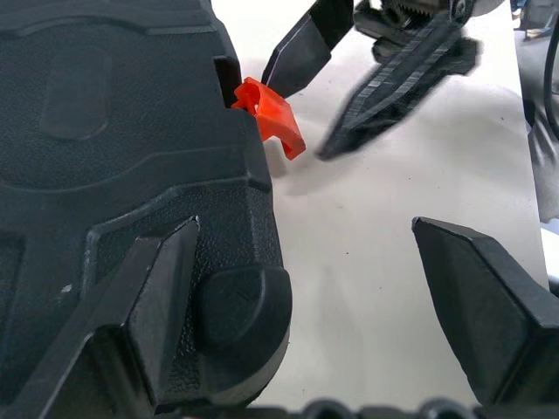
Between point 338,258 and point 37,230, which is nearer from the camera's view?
point 37,230

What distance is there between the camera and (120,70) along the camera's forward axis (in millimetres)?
142

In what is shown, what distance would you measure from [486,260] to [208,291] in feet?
0.23

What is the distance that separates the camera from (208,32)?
0.17 meters

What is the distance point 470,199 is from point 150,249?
0.19 meters

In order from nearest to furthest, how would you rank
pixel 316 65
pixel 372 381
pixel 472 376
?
pixel 472 376, pixel 372 381, pixel 316 65

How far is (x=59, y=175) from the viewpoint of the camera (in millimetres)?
109

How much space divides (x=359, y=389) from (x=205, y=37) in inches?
6.68

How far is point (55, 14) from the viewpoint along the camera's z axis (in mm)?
155

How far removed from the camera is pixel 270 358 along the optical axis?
0.298ft

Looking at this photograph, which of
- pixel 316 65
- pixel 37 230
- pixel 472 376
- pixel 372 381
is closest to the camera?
pixel 472 376

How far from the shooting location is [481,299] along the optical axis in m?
0.07

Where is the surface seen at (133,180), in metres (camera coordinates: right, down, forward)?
(-0.048, -0.011, 0.113)

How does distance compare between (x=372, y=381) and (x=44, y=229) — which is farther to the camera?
(x=372, y=381)

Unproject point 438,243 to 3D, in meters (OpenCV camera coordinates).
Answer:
(0.042, 0.008, 0.091)

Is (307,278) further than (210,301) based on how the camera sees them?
Yes

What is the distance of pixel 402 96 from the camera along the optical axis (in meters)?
0.13

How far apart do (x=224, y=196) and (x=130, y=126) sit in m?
0.05

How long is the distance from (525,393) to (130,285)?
3.01 inches

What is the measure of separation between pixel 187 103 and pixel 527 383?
0.13 m

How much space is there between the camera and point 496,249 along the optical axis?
0.07 m

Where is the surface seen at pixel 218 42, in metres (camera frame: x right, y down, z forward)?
(-0.028, -0.081, 0.162)

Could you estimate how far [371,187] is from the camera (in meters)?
0.20
